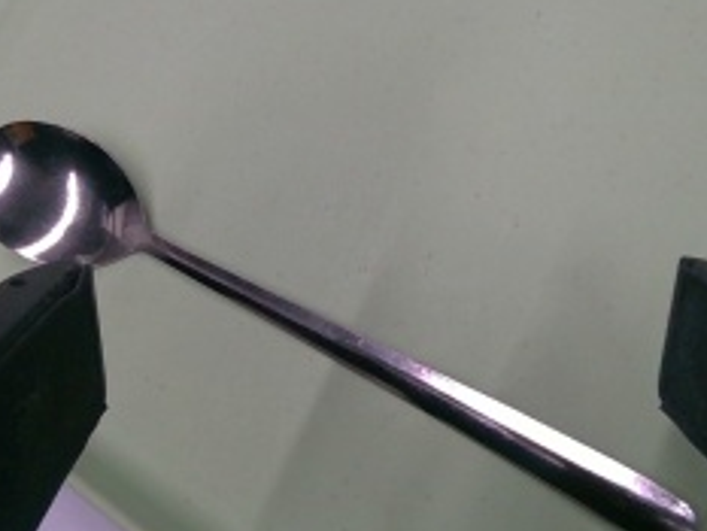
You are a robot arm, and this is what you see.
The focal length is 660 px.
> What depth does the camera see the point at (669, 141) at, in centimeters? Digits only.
13.5
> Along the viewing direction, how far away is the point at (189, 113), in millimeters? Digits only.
177
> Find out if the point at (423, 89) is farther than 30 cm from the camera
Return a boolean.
false
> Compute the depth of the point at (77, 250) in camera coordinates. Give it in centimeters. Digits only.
16.5
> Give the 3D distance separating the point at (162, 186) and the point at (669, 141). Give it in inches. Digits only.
4.7
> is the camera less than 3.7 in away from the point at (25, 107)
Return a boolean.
false
